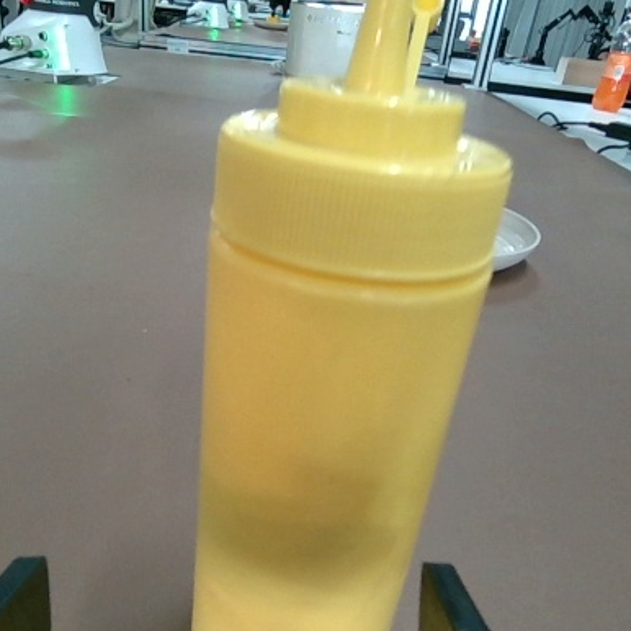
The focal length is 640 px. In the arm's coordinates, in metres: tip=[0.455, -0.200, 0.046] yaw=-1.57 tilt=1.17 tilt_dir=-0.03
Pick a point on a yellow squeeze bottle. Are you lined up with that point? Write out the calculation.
Yellow squeeze bottle: pixel (355, 205)
Where the gripper would land if it went straight down: (240, 576)
Gap right in the image ≈ 0.015 m
Gap up in the image ≈ -0.009 m (measured in the arm's xy plane; from this camera angle, the point appears above the landing spot)
Image right, in the arm's axes = (cos(yaw), sin(yaw)) = (cos(-1.57), sin(-1.57)) = (0.001, -1.000)
Image up, in the arm's axes = (-sin(yaw), cos(yaw)) = (1.000, 0.001)
Move = gap right × image right + gap up × image up = 0.015 × (0.001, -1.000) + (-0.009) × (1.000, 0.001) = (-0.009, -0.015) m
Goal = tip + move = (0.455, -0.200) + (-0.009, -0.015) = (0.446, -0.215) m
Distance to move = √((-0.009)² + (-0.015)²) = 0.017 m
Lined up (within 0.02 m)? 0.017 < 0.02, so yes
